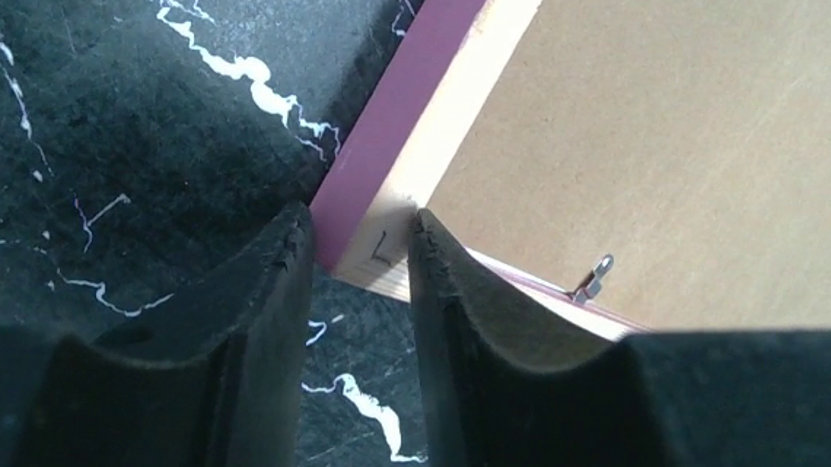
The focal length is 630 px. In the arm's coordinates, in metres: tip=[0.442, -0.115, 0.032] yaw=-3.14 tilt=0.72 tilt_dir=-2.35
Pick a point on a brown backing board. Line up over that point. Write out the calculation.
Brown backing board: at (741, 98)
Where the gripper would land: (357, 217)
Offset right in the picture ≈ 0.165 m
Offset up in the picture ≈ 0.001 m
Picture right, in the arm's axes = (cos(yaw), sin(yaw)) = (cos(-3.14), sin(-3.14)) = (-1.000, -0.002)
Picture up, in the arm's axes = (-sin(yaw), cos(yaw)) = (0.002, -1.000)
Move = offset right × picture right + offset up × picture up = 0.165 × (-1.000, -0.002) + 0.001 × (0.002, -1.000) = (-0.165, -0.001) m
New position = tip + move = (0.442, -0.115) + (-0.165, -0.001) = (0.277, -0.116) m
Length of the move = √((-0.165)² + (-0.001)²) = 0.165 m
Lined up before the move (within 0.02 m)? 0.165 ≥ 0.02, so no
